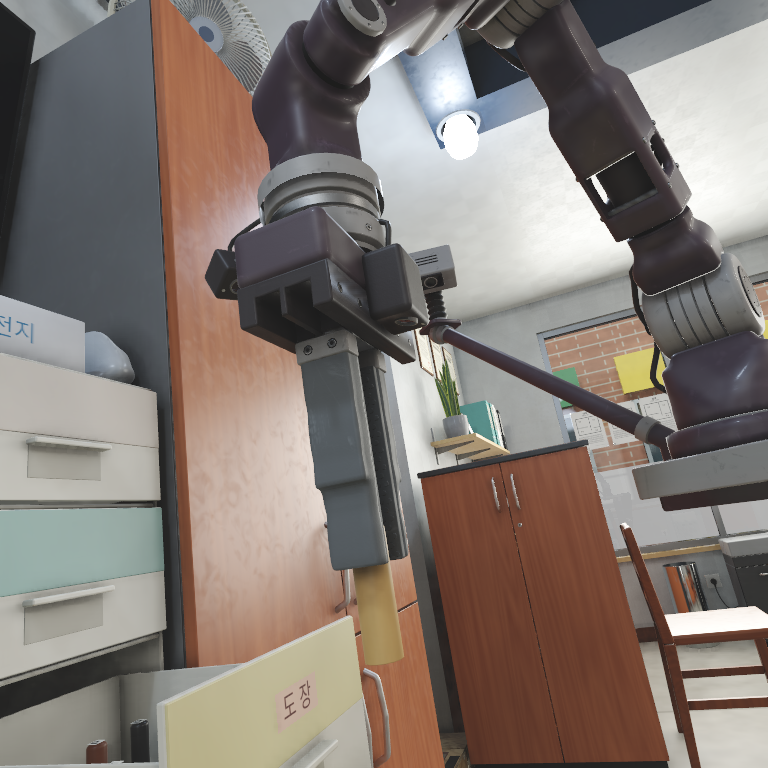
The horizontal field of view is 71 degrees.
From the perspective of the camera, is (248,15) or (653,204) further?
(248,15)

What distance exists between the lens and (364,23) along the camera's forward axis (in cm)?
26.5

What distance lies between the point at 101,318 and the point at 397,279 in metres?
0.69

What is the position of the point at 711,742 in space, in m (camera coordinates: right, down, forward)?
(1.263, 1.382, 2.063)

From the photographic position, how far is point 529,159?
2564 mm

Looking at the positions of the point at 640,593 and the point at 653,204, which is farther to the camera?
the point at 640,593

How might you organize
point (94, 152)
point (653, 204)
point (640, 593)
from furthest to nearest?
1. point (640, 593)
2. point (94, 152)
3. point (653, 204)

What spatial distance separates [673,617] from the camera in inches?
87.34

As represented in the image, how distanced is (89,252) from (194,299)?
204 millimetres

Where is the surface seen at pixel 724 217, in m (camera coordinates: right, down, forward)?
(2.197, -1.074, 3.451)

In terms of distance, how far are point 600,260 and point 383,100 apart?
2.30 metres

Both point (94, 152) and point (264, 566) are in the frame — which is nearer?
point (264, 566)

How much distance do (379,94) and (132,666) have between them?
6.674 feet

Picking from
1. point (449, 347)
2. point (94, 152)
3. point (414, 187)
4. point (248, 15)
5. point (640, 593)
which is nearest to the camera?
point (94, 152)

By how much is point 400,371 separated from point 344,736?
2446mm

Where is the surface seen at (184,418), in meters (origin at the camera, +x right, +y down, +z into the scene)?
(-0.263, 0.045, 0.705)

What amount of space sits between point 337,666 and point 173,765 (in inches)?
8.31

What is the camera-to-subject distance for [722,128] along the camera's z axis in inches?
101.25

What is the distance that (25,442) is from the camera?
52.4 cm

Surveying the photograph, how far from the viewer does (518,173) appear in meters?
2.66

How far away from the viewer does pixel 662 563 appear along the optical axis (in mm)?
3648

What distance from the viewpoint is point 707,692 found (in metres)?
2.56

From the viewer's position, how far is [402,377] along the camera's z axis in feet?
9.52
